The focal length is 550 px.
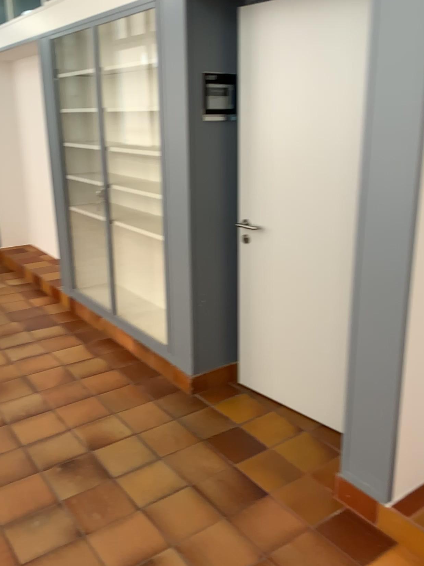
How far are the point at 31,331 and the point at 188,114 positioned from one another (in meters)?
2.21

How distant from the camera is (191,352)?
10.6 ft

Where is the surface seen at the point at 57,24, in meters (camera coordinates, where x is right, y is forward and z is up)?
(-1.03, 3.62, 1.72)

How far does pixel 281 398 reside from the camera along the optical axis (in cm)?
306

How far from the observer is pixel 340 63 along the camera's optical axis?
234cm

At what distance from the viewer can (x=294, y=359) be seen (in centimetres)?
293

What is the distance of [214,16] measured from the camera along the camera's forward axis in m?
2.72

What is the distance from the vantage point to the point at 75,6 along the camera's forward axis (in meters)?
3.44

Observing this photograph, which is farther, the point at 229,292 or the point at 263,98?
the point at 229,292

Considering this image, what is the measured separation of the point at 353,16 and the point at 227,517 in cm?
213

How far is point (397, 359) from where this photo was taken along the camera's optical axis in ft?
6.61

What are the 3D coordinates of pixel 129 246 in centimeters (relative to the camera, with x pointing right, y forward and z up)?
(-64, 423, 29)

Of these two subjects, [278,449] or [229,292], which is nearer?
[278,449]

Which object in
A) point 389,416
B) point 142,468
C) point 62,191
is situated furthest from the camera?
point 62,191

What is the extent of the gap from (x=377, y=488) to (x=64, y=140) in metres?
3.58

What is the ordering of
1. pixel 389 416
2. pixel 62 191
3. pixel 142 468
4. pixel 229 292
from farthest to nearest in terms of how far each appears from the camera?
pixel 62 191 → pixel 229 292 → pixel 142 468 → pixel 389 416

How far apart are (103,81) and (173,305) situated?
1.99m

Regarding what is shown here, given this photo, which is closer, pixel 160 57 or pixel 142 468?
pixel 142 468

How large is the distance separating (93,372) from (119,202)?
142cm

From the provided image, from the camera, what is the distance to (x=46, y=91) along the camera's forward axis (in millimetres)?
4243

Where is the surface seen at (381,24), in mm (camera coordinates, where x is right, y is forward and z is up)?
(549, 1739, 835)

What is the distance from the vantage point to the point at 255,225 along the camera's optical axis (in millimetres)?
2932

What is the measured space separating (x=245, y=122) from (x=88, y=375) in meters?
1.82
